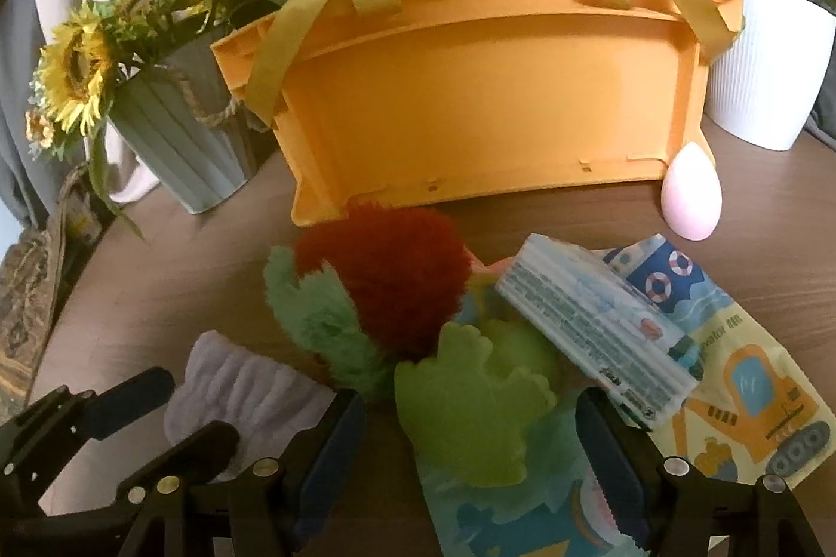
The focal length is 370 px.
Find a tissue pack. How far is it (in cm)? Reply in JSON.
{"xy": [596, 331], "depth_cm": 10.3}
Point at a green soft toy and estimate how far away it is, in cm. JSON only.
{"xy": [476, 391], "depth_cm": 10.9}
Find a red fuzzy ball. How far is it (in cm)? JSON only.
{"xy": [387, 283], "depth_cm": 11.6}
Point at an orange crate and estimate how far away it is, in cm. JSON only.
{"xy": [494, 104], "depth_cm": 17.8}
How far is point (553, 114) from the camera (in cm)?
18.4
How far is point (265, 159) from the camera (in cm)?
33.9
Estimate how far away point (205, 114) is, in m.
0.227
